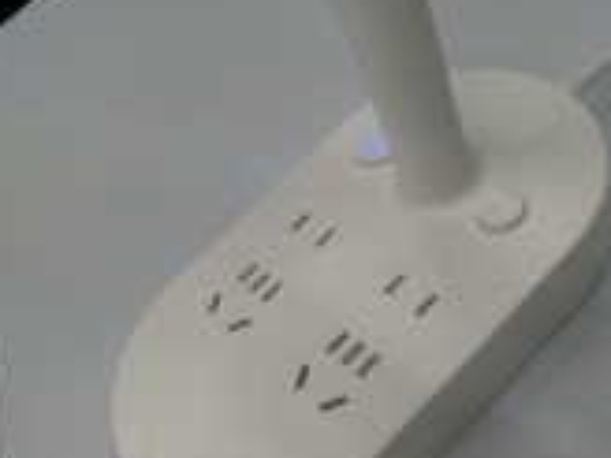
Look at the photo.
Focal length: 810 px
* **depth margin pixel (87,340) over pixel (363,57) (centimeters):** 9.7
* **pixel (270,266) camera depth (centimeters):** 25.9
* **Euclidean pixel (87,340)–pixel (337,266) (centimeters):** 11.6
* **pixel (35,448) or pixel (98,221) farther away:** pixel (98,221)
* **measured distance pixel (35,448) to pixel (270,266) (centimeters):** 11.3
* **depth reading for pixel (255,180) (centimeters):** 33.1
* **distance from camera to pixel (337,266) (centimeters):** 24.9
